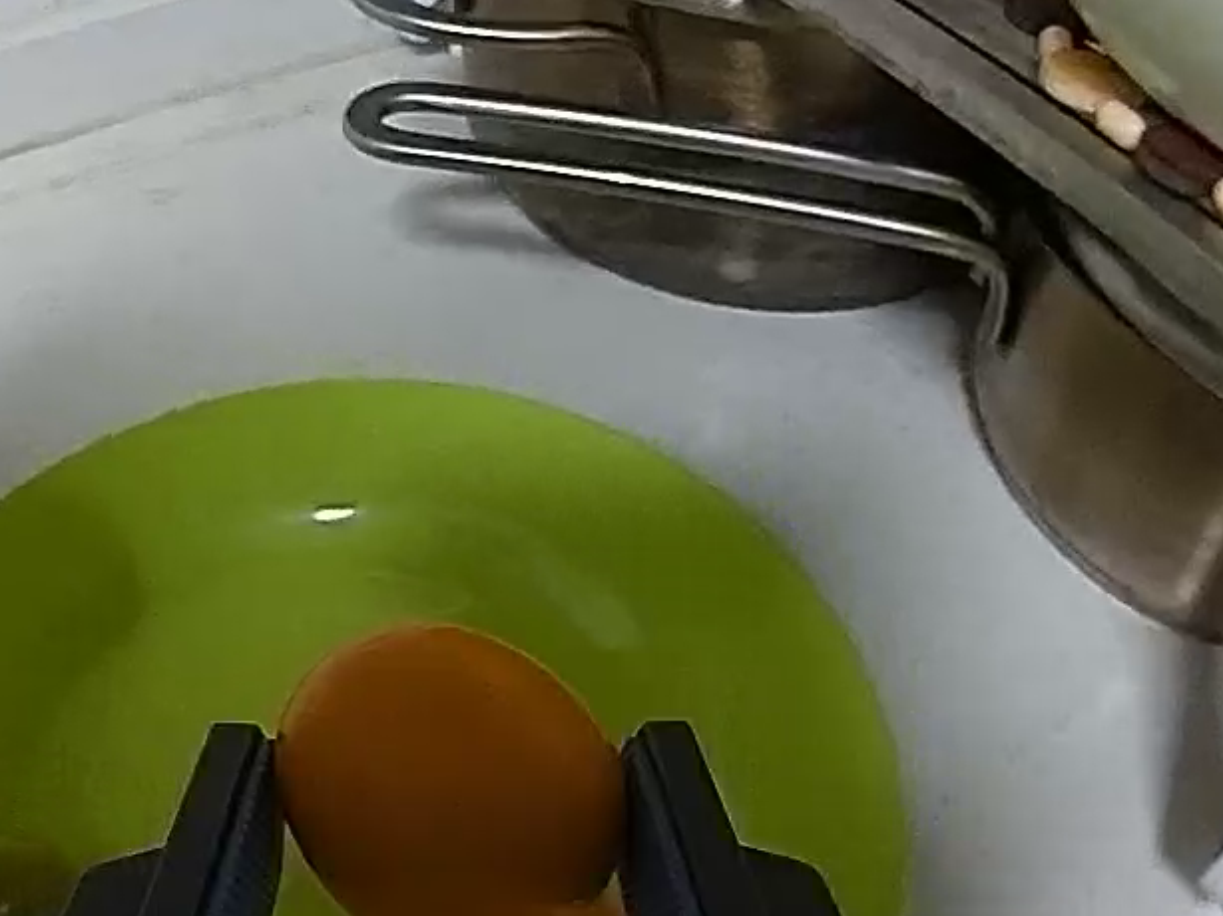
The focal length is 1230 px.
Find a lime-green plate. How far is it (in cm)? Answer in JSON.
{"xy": [158, 588], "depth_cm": 27.7}
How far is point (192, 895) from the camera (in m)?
0.09
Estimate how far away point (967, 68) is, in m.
0.20
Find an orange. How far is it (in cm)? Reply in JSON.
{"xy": [447, 785], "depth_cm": 10.6}
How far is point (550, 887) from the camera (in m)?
0.10
